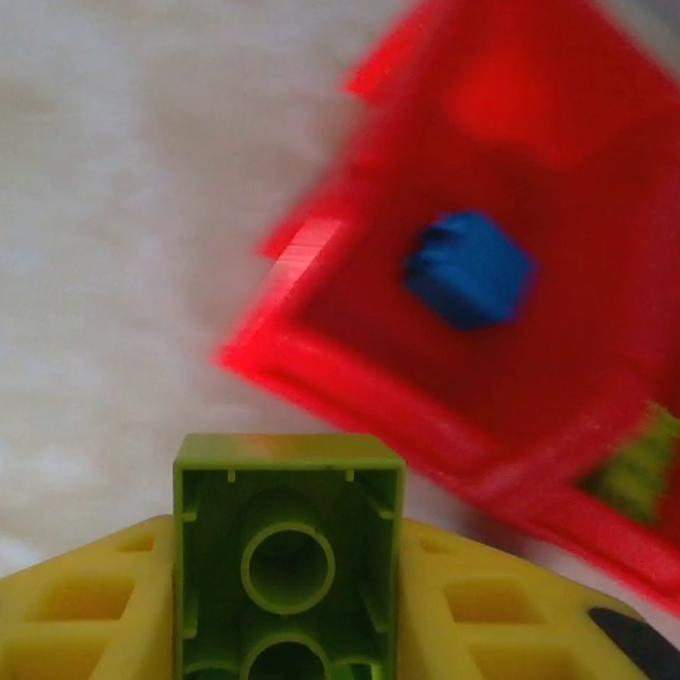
which way does the blue brick @ (469, 267) need to move to get to the lime green brick @ (289, 526)? left or right?
Options: right | left
left
width of the blue brick @ (469, 267) less than 2 cm?
Options: No | Yes
No
Is the red tray @ (303, 361) positioned on the right or on the left of the blue brick @ (469, 267), as seen in the image?
Options: right | left
left
For the lime green brick @ (289, 526) to reach the red tray @ (303, 361), which vertical direction in the image does it need to move?
Options: down | up
up
For the lime green brick @ (289, 526) to reach the red tray @ (303, 361), which depth direction relative to the camera is needed: farther or closer?
Options: closer | farther
farther
Relative to the photo, should the blue brick @ (469, 267) be pushed down or up so it arrives at the lime green brick @ (289, 526)?
Options: down | up
down
Does sliding the lime green brick @ (289, 526) across to the blue brick @ (469, 267) bring it closer to the camera or take it farther from the camera?
Options: farther | closer
farther
